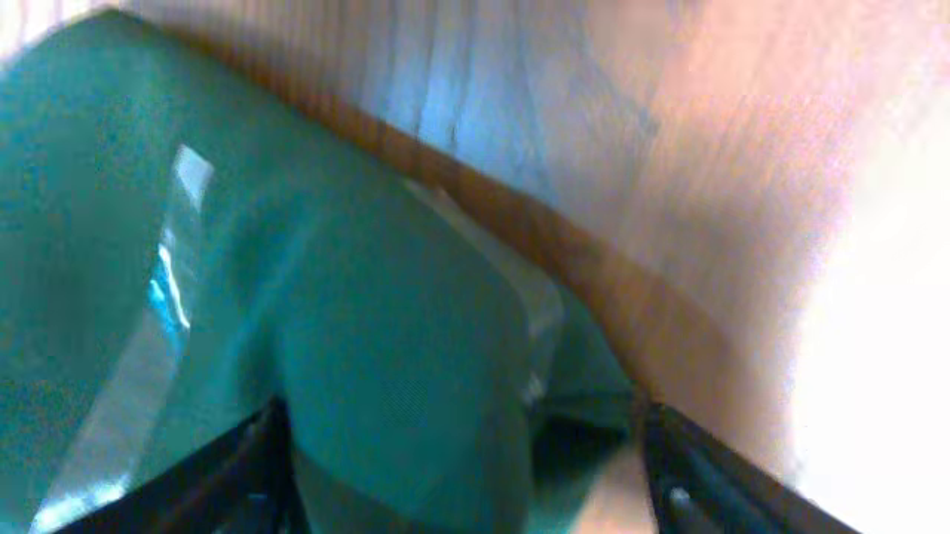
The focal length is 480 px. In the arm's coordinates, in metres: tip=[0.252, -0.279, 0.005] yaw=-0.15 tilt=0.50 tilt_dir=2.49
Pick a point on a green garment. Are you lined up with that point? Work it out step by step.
Green garment: pixel (358, 316)
Going straight down, the gripper lands at: (469, 441)
Offset right in the picture ≈ -0.013 m
Offset up in the picture ≈ 0.028 m
Picture right, in the arm's axes = (cos(yaw), sin(yaw)) = (cos(-0.15), sin(-0.15)) = (0.989, -0.149)
Picture up, in the arm's axes = (-sin(yaw), cos(yaw)) = (0.149, 0.989)
Move = offset right × picture right + offset up × picture up = -0.013 × (0.989, -0.149) + 0.028 × (0.149, 0.989) = (-0.009, 0.030) m
Goal = tip + move = (0.252, -0.279) + (-0.009, 0.030) = (0.243, -0.249) m
Length of the move = √((-0.009)² + 0.030²) = 0.031 m
Lined up (within 0.02 m)? 0.031 ≥ 0.02, so no
